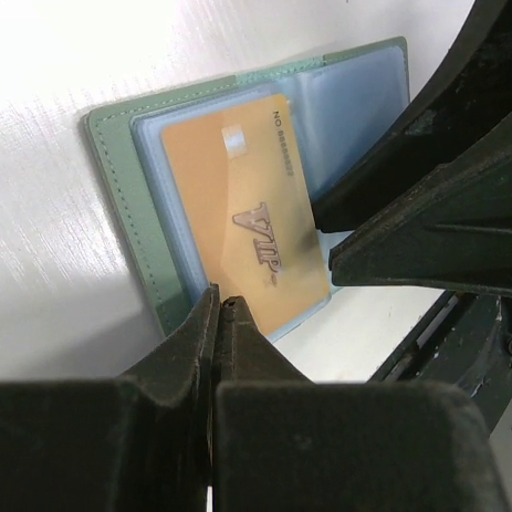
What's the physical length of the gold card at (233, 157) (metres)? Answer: 0.085 metres or so.
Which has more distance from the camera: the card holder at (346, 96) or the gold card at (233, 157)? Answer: The card holder is the farther one.
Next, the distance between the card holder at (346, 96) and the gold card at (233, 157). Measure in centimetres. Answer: It's about 6.6 centimetres.
